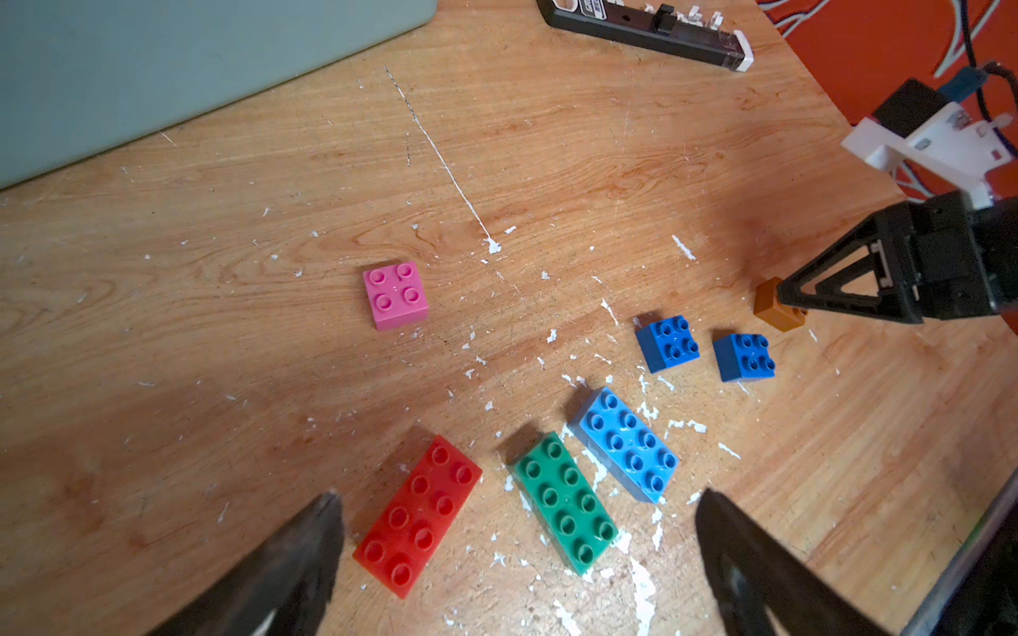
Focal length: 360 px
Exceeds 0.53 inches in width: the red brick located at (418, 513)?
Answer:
yes
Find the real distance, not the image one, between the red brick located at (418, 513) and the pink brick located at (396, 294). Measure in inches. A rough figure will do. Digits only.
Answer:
4
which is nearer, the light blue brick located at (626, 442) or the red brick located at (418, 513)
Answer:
red brick
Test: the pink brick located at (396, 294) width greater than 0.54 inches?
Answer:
yes
